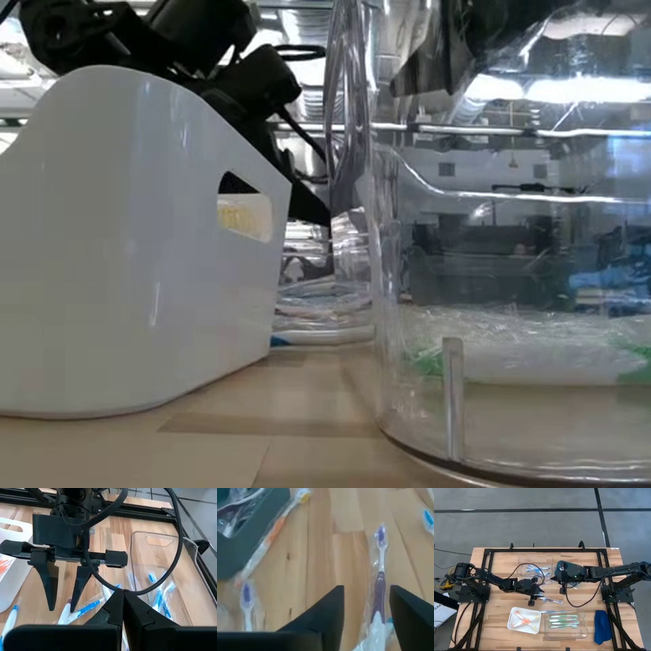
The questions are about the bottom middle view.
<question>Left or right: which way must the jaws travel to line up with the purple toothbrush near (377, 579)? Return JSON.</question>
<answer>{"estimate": "right"}</answer>
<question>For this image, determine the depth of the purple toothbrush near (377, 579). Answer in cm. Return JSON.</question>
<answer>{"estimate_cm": 20.9}</answer>
